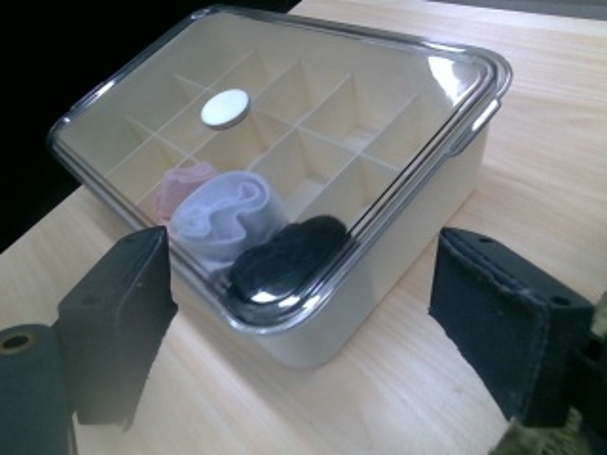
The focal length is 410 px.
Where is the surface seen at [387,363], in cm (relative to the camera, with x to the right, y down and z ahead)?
(4.6, 7.5, 23.4)

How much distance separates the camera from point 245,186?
0.765 feet

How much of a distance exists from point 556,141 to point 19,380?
325mm

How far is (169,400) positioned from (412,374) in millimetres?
147

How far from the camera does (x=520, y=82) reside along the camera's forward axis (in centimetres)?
33.1

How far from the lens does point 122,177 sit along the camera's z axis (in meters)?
0.323

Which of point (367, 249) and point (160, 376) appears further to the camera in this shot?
point (160, 376)

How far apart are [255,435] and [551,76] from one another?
1.073 ft

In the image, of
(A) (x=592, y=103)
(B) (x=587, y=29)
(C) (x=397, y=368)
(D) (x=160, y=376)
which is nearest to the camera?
(C) (x=397, y=368)

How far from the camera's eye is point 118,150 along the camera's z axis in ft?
1.193

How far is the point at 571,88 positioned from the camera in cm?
31.4

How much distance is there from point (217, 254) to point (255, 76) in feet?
0.746

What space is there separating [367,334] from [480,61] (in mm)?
165

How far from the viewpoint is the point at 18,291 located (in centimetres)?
34.6

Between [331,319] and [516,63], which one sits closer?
[331,319]

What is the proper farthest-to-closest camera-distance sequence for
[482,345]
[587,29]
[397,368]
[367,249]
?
[587,29] → [397,368] → [367,249] → [482,345]

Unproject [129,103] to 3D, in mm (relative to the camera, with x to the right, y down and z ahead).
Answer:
(-161, -115, 366)

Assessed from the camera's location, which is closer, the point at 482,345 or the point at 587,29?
the point at 482,345

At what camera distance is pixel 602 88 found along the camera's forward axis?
306mm

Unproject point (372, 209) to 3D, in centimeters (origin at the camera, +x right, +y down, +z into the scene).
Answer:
(3.2, -0.9, 19.8)

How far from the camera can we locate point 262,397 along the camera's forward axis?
23.8cm

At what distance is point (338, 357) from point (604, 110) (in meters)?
0.243

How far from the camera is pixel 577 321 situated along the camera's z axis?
0.069 metres
